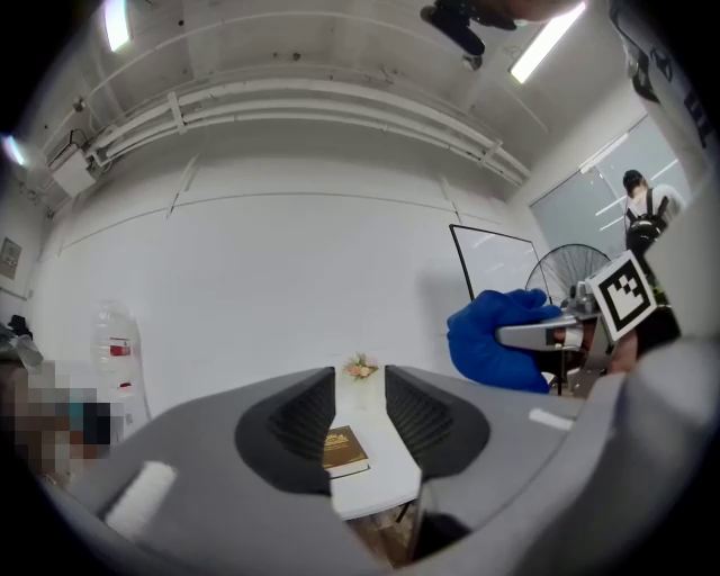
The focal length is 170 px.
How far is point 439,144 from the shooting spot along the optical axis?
1.302 meters

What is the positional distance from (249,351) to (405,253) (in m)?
1.138

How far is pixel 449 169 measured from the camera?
1834 mm

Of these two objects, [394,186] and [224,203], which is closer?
[224,203]

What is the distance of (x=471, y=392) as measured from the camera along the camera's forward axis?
2.65 inches

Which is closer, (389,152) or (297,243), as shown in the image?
(297,243)

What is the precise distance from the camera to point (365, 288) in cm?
101.2

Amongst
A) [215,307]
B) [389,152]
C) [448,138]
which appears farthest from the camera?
[389,152]

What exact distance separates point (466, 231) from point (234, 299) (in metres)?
1.454

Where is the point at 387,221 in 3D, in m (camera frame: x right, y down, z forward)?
(0.198, -0.495, 1.231)

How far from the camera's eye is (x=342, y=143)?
4.850ft

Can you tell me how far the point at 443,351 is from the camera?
998 millimetres

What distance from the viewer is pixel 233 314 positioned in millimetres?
784

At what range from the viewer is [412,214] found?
1323mm

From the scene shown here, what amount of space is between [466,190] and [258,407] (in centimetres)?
247.4

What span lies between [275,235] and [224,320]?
1.919 feet

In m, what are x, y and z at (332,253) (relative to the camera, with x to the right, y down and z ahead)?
(-0.181, -0.202, 1.036)

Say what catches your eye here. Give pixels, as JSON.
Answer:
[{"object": "book", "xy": [341, 450]}]
